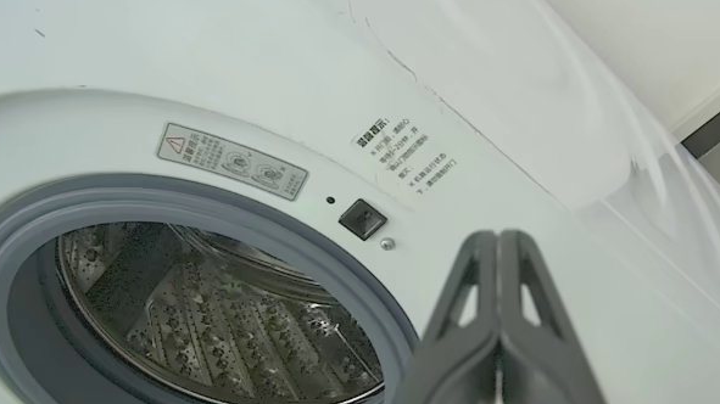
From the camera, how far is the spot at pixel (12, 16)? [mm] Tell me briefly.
331 millimeters.

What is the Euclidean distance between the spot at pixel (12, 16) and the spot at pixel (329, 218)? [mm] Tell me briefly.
About 187 millimeters.

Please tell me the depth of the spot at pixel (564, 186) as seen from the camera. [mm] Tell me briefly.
I'd say 347 millimeters.

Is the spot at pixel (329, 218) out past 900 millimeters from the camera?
no

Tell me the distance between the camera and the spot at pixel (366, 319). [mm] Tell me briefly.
Approximately 420 millimeters.

